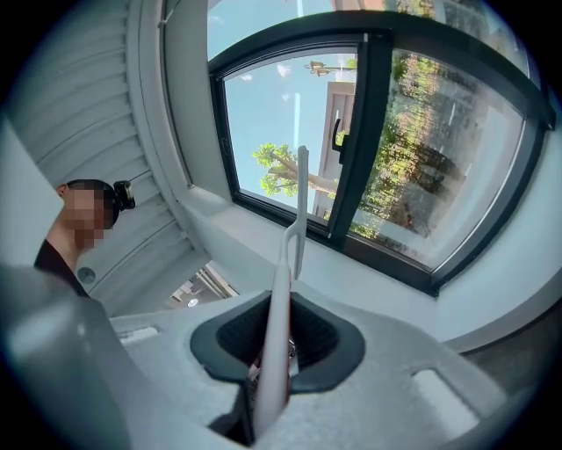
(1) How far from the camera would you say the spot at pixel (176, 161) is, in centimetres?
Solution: Around 99.8cm.
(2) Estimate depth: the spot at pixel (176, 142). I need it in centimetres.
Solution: About 89.5cm.
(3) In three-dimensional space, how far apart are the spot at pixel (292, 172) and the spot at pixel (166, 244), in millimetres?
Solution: Just about 1860mm.
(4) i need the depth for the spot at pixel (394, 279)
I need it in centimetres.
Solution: That's 49.7cm.
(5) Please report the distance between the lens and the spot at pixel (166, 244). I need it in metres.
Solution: The spot at pixel (166, 244) sits about 1.427m away.
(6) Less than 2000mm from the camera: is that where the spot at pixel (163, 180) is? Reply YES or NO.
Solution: YES
